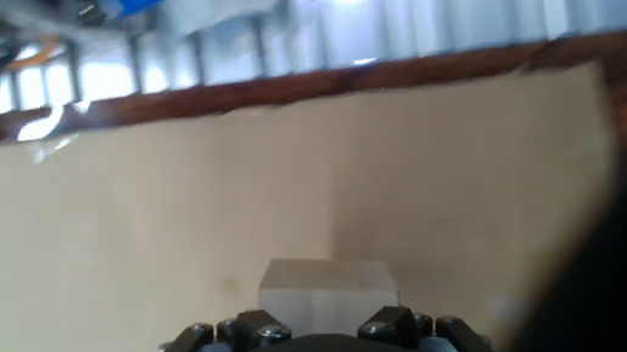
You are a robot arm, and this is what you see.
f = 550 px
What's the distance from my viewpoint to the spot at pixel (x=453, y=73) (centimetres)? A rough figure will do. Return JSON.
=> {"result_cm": 33}
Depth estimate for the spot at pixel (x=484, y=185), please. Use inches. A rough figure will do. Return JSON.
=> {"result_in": 13}
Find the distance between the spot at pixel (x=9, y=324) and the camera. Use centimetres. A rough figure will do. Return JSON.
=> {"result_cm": 35}
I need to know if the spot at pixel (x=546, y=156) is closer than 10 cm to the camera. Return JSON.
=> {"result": false}
